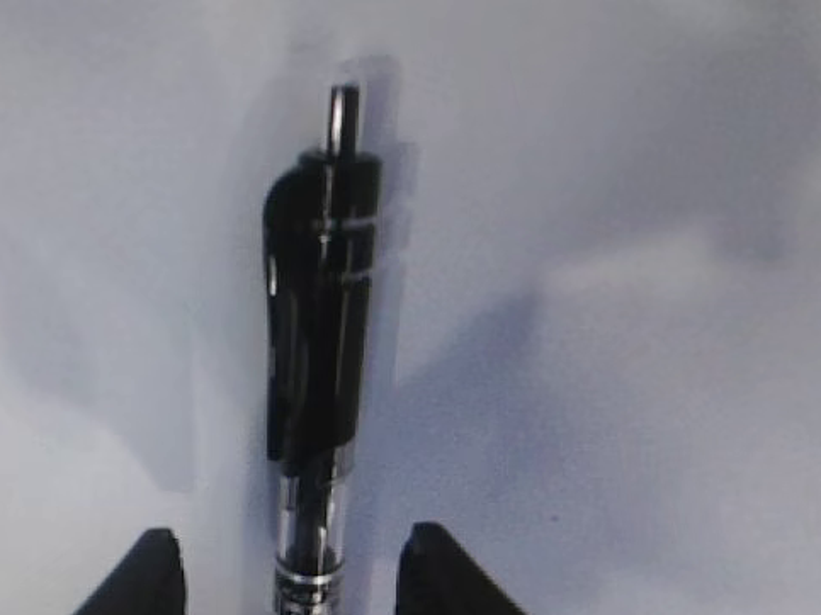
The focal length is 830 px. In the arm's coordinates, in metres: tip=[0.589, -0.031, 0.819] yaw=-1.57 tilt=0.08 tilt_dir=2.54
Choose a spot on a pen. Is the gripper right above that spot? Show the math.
Pen: pixel (317, 391)
Going straight down, the gripper lands at: (288, 500)
Offset right in the image ≈ 0.004 m
Offset up in the image ≈ 0.019 m
Image right, in the arm's axes = (cos(yaw), sin(yaw)) = (cos(-1.57), sin(-1.57)) = (0.001, -1.000)
Image up, in the arm's axes = (-sin(yaw), cos(yaw)) = (1.000, 0.001)
Move = offset right × image right + offset up × image up = 0.004 × (0.001, -1.000) + 0.019 × (1.000, 0.001) = (0.019, -0.004) m
Target = tip + move = (0.589, -0.031) + (0.019, -0.004) = (0.608, -0.035) m
Distance to move = √(0.019² + (-0.004)²) = 0.019 m
Lined up (within 0.02 m)? 0.019 < 0.02, so yes
